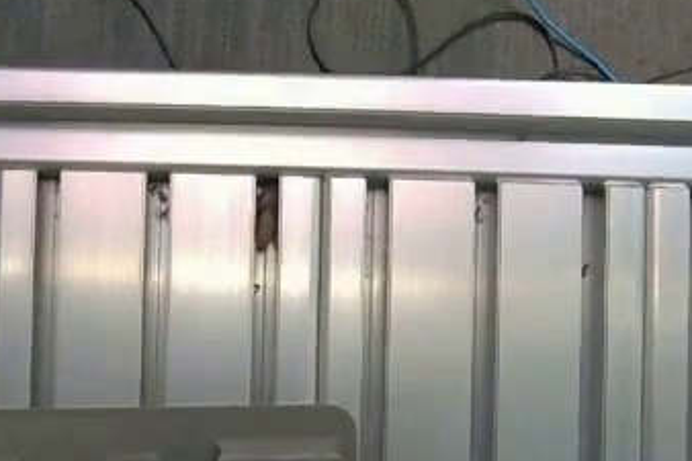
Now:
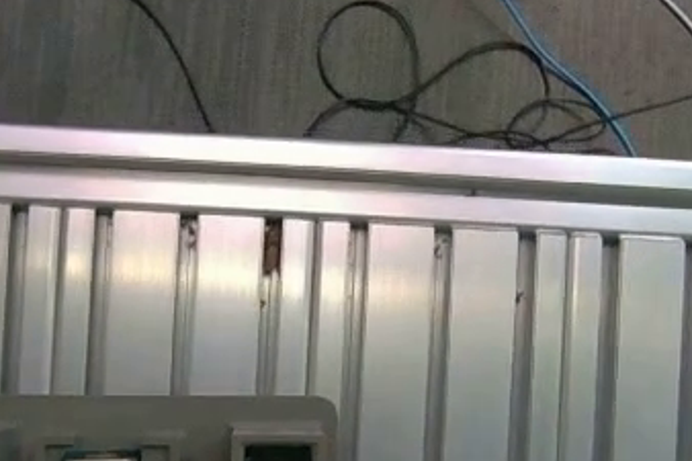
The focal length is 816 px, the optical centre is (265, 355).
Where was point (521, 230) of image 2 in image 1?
[585, 183]
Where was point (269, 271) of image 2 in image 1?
[263, 246]
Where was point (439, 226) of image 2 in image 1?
[479, 180]
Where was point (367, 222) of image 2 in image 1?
[388, 178]
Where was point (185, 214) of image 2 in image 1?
[153, 174]
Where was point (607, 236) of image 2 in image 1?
out of view
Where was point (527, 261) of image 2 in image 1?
[594, 222]
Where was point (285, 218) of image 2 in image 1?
[282, 175]
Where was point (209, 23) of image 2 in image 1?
[191, 1]
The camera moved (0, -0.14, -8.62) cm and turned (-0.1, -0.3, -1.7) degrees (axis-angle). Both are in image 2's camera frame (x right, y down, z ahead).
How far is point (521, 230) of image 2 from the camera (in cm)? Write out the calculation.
Same point in image 1: (585, 183)
Lens distortion: small
Without the rotation = (585, 183) rotated by (0.1, 0.3, 1.7) degrees = (595, 191)
Shift in x = 595 - 521 = 74 px
Pixels from centre = 595 - 265 = 330 px
Depth = (focal length · move right - pixels from centre · move ahead) / shift = (816 · 0 - 330 · (-8.62)) / 74 = (0 - (-2844.6)) / 74 = 2844.6 / 74 = 38.4 cm
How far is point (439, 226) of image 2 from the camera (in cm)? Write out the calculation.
Same point in image 1: (479, 180)
Lens distortion: small
Without the rotation = (479, 180) rotated by (0.1, 0.3, 1.7) degrees = (489, 185)
Shift in x = 489 - 439 = 50 px
Pixels from centre = 489 - 265 = 224 px
Depth = (focal length · move right - pixels from centre · move ahead) / shift = (816 · 0 - 224 · (-8.62)) / 50 = (0 - (-1930.88)) / 50 = 1930.88 / 50 = 38.6 cm
